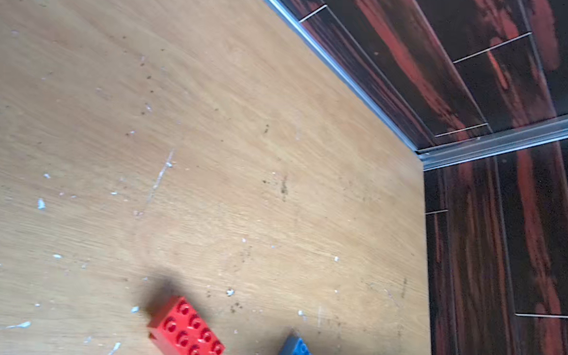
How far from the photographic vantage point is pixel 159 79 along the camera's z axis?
0.335 m

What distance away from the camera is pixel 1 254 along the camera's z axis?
208 mm

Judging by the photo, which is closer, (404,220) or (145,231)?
(145,231)

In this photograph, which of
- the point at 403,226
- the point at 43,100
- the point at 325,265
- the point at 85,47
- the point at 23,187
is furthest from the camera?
the point at 403,226

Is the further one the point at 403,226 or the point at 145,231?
the point at 403,226

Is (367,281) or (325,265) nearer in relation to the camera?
(325,265)

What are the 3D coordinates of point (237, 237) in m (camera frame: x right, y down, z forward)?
(-0.054, 0.066, 0.369)

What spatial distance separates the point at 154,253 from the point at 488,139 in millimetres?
834

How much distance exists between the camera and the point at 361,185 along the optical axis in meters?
0.622

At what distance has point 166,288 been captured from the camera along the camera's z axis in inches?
11.48

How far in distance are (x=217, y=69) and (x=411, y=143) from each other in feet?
2.006

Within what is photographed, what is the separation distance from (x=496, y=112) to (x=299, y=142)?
0.519 meters

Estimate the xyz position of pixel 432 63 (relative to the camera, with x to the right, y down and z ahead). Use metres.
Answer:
(0.275, -0.197, 0.648)

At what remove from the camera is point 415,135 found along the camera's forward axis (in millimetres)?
839

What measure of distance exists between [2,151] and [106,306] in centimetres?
13.4

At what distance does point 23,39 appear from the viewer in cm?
24.9

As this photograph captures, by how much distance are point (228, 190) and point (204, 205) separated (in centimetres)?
4.0

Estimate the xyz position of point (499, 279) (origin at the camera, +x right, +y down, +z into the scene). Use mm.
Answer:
(460, 208, 723)

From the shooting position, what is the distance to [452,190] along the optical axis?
2.787 ft

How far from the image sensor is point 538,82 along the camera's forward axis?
685 millimetres

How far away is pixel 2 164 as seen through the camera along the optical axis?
220 millimetres

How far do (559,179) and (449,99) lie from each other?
0.283 m

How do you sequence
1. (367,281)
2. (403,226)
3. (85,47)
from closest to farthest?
(85,47) < (367,281) < (403,226)
